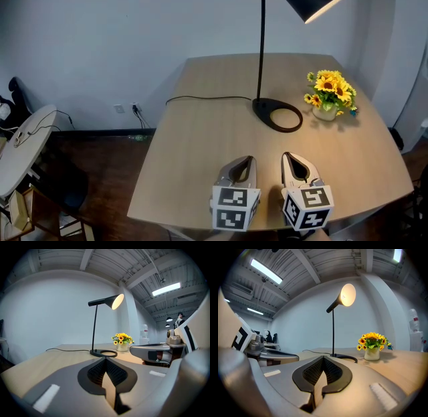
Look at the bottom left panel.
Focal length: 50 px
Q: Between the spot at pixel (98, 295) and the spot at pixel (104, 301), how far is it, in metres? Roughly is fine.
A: That's roughly 0.96 m.
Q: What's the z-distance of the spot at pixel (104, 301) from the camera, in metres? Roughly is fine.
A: Roughly 0.38 m from the viewpoint.
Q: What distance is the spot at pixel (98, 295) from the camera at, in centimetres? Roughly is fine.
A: Estimated at 106 cm.
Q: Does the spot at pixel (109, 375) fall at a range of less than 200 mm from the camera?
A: Yes.
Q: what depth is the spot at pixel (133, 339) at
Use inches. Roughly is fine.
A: Approximately 46 in.
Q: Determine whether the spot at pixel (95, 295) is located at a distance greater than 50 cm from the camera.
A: Yes.
